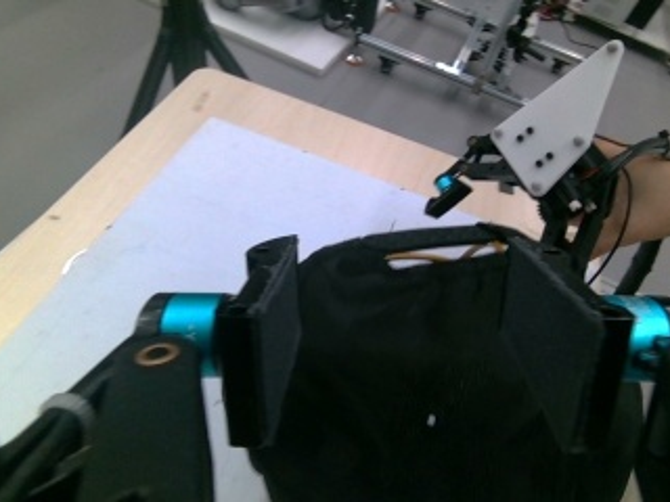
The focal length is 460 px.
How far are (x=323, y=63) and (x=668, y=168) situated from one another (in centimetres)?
157.8

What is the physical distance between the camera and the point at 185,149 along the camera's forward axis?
20.72 inches

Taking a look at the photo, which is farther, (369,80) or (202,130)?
(369,80)

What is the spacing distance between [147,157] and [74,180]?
87.4 centimetres

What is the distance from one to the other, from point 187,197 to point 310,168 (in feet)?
0.473

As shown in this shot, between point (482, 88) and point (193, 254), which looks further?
point (482, 88)

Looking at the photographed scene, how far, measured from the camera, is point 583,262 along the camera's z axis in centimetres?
29.5

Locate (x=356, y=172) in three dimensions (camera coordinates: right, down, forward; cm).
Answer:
(2.7, -9.5, 55.2)

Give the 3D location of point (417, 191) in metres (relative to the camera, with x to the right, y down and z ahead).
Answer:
(0.104, -0.075, 0.567)

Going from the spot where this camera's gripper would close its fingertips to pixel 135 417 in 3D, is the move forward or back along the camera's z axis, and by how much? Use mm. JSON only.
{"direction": "back", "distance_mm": 56}

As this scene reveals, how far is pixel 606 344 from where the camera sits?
2.68 inches

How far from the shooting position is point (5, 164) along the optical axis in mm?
1252

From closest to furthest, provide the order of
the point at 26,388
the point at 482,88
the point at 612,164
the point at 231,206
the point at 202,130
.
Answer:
the point at 612,164 < the point at 26,388 < the point at 231,206 < the point at 202,130 < the point at 482,88

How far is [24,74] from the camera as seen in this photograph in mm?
1459

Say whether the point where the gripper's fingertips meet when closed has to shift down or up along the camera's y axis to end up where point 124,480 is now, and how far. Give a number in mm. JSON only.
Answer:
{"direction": "down", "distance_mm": 17}

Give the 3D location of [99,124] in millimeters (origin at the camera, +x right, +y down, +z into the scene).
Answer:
(-703, -379, 1390)

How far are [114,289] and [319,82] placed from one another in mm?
1448

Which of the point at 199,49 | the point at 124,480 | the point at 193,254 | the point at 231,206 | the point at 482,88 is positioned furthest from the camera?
the point at 482,88

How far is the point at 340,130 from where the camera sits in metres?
0.611

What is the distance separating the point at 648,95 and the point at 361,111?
1.471 metres

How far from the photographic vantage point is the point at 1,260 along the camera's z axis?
43.6 cm

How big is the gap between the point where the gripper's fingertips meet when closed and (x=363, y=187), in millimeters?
434

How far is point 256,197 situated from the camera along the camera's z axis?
50.2cm

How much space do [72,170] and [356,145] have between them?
3.310ft

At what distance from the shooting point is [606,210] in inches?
10.78

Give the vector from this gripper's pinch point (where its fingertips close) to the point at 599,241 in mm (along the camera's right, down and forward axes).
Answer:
(163, -14, 183)

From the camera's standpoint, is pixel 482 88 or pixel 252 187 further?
pixel 482 88
